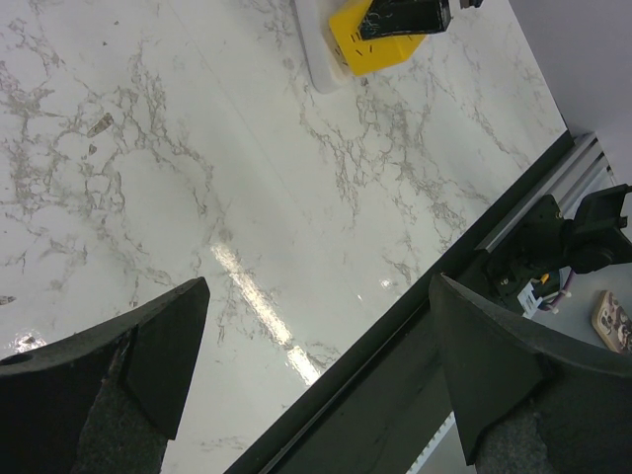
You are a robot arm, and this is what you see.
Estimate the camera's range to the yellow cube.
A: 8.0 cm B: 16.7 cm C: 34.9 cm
C
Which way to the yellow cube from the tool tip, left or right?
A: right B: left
A
